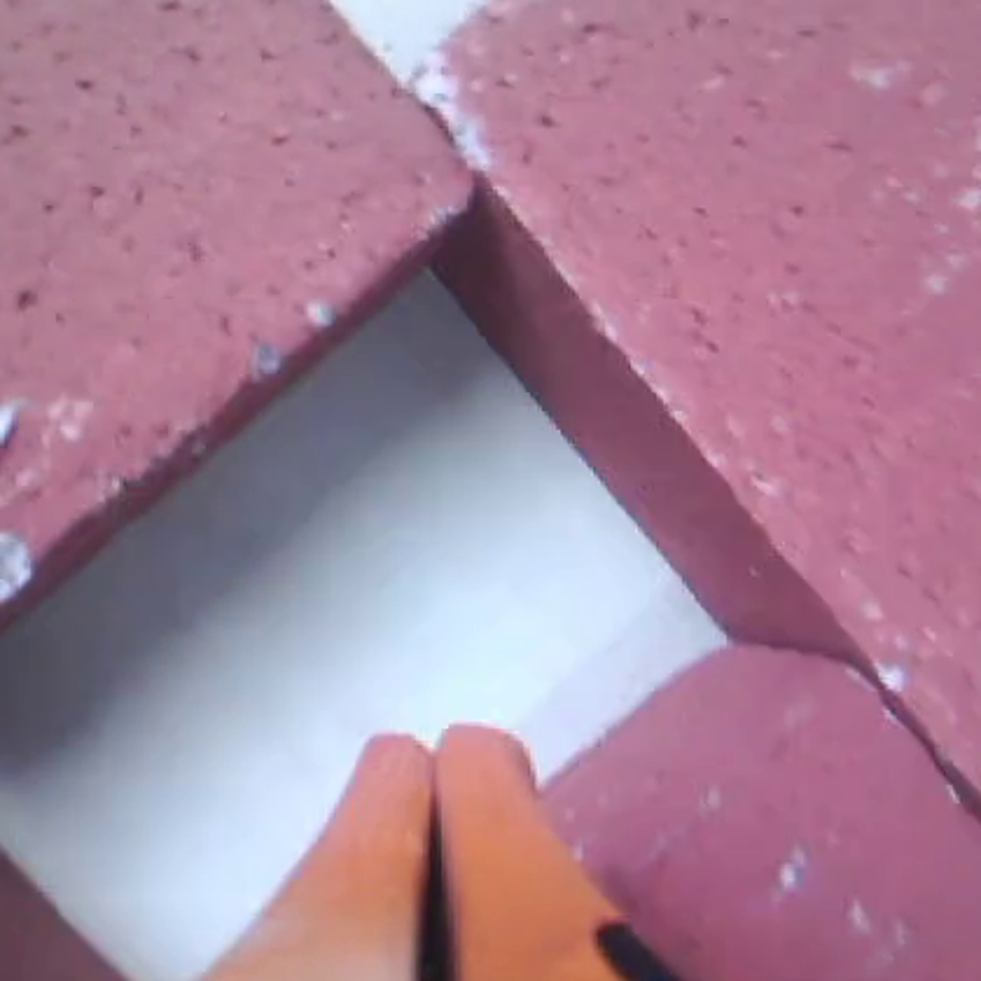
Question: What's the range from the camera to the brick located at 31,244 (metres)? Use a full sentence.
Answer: The camera is separated from the brick located at 31,244 by 0.152m.

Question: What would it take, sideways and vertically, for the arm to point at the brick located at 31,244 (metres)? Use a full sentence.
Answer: To line the gripper up with the brick located at 31,244, it should move 0.053m to the left and 0.052m up.

